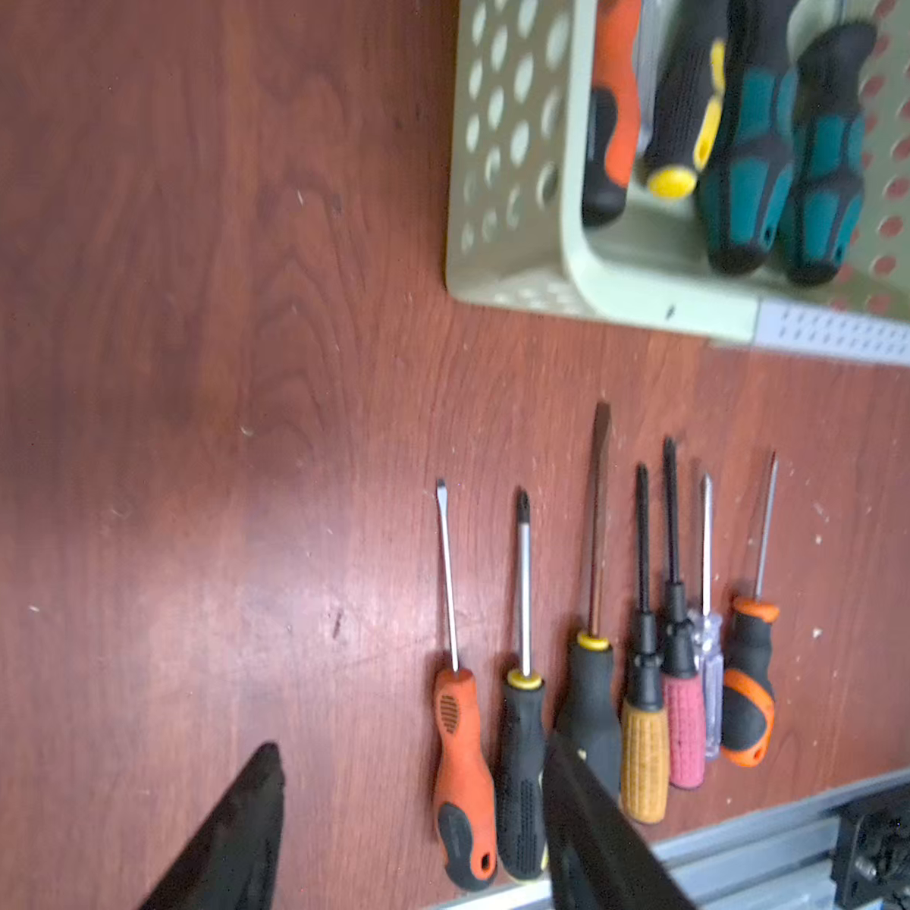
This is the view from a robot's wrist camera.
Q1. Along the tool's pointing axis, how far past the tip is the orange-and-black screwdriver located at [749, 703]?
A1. I'd say 11.8 cm.

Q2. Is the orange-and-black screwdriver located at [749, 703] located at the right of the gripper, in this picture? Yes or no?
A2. Yes

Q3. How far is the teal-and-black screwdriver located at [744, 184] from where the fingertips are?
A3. Roughly 22.9 cm.

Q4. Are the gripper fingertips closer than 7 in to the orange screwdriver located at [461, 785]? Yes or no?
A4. Yes

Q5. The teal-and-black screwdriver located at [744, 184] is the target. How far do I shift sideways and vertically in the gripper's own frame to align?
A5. The gripper should go 13.0 cm right and 8.9 cm up.

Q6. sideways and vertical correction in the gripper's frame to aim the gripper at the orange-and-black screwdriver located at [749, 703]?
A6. Move 16.8 cm right and 13.3 cm down.

